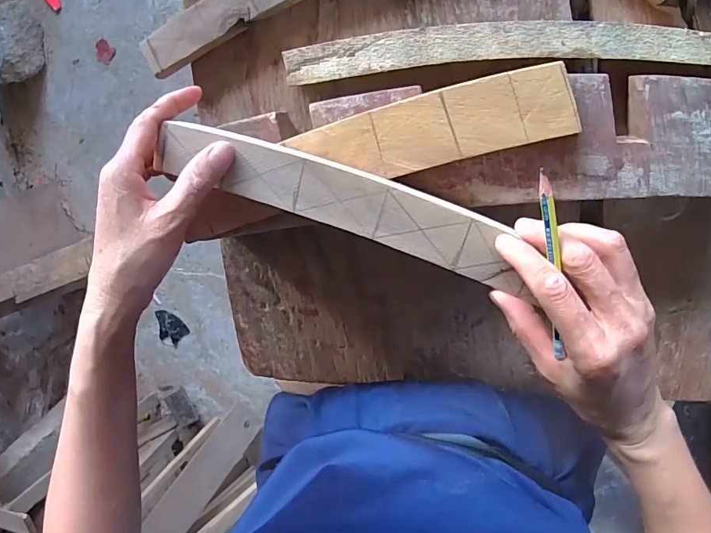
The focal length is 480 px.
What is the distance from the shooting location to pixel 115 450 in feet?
0.884

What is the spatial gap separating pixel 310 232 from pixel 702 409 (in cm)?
148.2

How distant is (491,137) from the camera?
27.1 centimetres

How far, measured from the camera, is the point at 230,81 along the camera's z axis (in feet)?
1.124

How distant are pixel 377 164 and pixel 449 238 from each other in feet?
0.203

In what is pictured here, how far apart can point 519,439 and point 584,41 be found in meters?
0.275

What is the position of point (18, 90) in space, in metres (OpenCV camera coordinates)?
(-1.121, -0.672, 1.297)

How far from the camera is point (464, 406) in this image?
0.325 meters

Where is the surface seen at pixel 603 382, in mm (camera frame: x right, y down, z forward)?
(134, 55, 227)

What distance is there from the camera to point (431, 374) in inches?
15.17

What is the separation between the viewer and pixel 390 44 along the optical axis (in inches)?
11.57

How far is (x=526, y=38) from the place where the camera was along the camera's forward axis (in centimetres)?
27.3

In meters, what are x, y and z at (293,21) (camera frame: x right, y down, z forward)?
(-0.039, -0.182, 0.320)

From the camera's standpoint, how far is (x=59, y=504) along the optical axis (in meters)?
0.245

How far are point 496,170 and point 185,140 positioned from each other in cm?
19.4

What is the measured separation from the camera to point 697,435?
3.980 ft

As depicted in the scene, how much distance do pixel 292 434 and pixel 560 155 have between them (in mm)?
286
